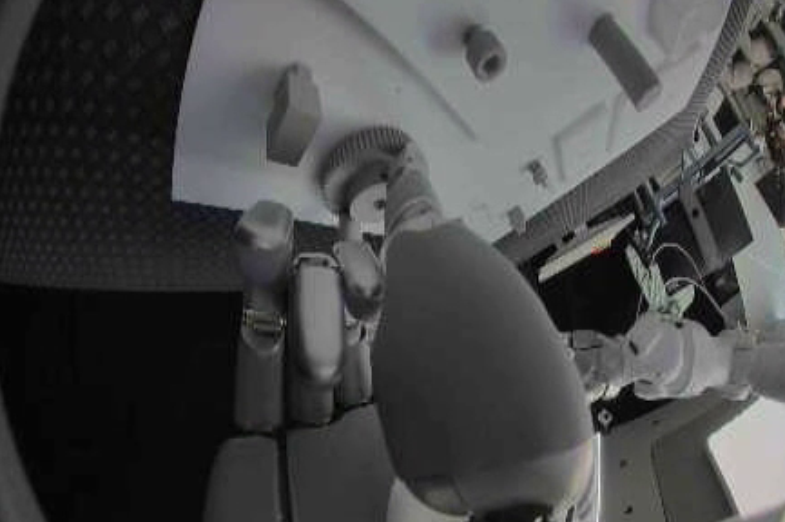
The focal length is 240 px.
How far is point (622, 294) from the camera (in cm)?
198.5
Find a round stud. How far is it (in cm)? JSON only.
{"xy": [484, 51], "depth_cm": 6.6}
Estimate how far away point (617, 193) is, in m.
0.46
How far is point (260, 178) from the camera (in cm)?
11.1
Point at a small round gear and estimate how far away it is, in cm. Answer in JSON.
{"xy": [363, 169], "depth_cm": 12.4}
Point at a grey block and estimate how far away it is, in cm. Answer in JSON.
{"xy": [292, 115], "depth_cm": 6.5}
